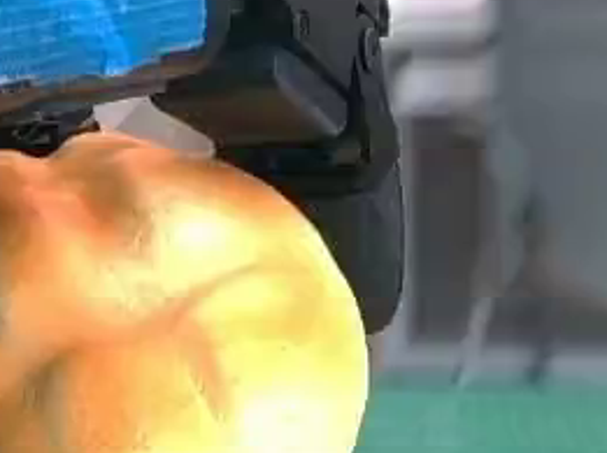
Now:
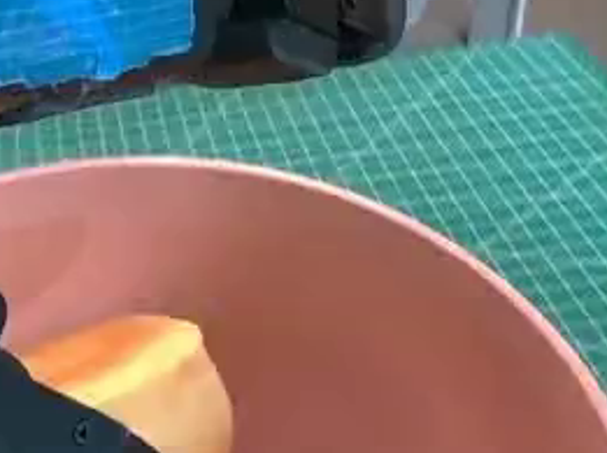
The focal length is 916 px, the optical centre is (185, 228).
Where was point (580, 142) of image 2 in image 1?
out of view
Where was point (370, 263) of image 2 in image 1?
out of view
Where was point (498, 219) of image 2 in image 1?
out of view
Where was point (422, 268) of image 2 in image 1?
out of view
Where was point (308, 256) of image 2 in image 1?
out of view
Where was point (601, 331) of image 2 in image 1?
out of view
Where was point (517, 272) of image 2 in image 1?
out of view
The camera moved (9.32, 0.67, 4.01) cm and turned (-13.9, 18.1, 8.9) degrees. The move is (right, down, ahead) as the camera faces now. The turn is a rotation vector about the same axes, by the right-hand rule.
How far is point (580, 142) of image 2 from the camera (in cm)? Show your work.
Match in image 1: out of view, so can't triangulate
Estimated depth ≈ 40.3 cm
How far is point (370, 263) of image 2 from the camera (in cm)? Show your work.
Match in image 1: out of view, so can't triangulate
Estimated depth ≈ 22.7 cm
